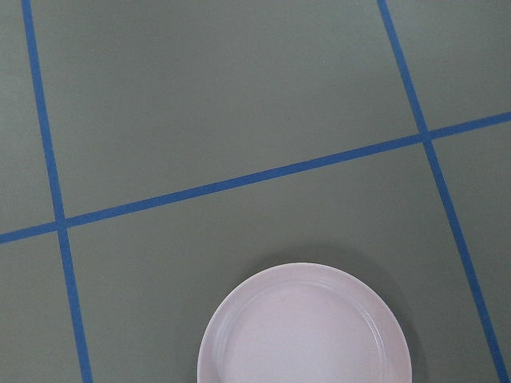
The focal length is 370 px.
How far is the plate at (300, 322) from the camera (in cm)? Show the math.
Actual size ≈ 18.0 cm
Opposite edges: (209, 323), (397, 323)
Size in pixels = 397 − 209 = 188 px
Depth = focal length × actual size ÷ size in pixels = 370 × 18.0 ÷ 188 = 35.4 cm
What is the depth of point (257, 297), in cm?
37.3
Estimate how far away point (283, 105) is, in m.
0.412
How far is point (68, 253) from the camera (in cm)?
38.8
